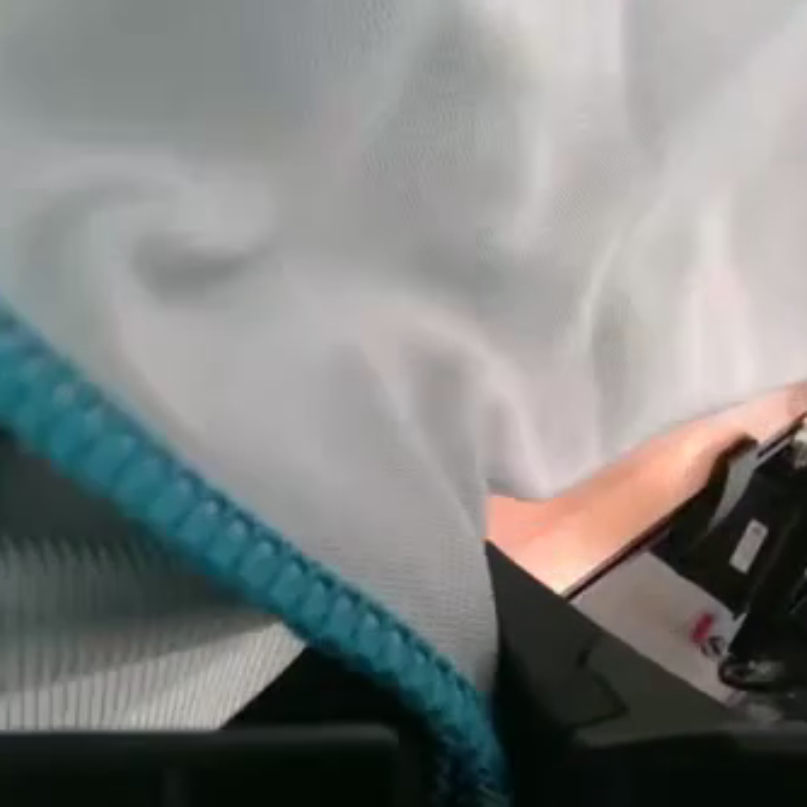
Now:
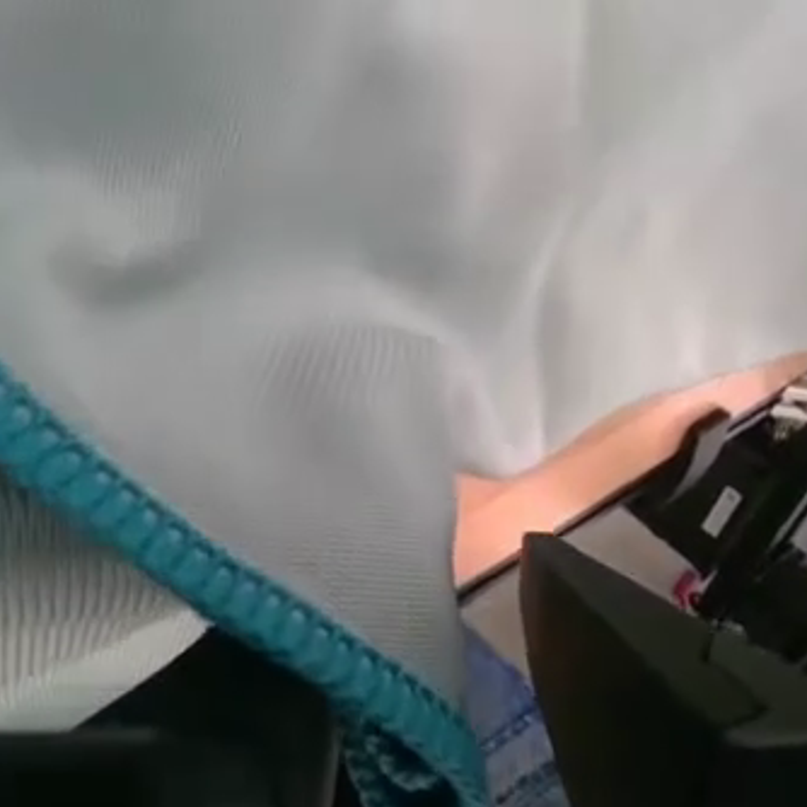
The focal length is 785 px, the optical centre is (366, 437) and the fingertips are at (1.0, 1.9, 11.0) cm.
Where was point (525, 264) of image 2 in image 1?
[580, 277]
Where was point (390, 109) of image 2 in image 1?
[452, 107]
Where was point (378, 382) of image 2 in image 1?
[429, 407]
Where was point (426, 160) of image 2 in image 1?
[486, 162]
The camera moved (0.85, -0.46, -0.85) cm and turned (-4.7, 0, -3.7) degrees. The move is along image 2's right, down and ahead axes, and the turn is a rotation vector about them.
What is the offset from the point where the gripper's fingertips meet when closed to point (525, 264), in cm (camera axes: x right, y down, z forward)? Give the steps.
Same point in image 1: (580, 277)
Lens distortion: small
Without the rotation = (580, 277) rotated by (4.7, 0, 3.7) degrees = (596, 223)
Shift in x = 596 - 525 = 71 px
Pixels from centre = 596 - 366 = 230 px
Depth = (focal length * move right - pixels from centre * move ahead) / shift = (785 * 0.85 - 230 * (-0.85)) / 71 = (667.25 - (-195.5)) / 71 = 862.75 / 71 = 12.2 cm
Right of the camera = (x - centre x) * depth / focal length = (525 - 366) * 12.2 / 785 = 2.5 cm
Down from the camera = (y - centre y) * depth / focal length = (264 - 437) * 12.2 / 785 = -2.7 cm
From the fingertips = (right, down, depth) - fingertips = (2.5, -2.7, 12.2) - (1.0, 1.9, 11.0) = (1.5, -4.6, 1.2) cm
Between the fingers? no
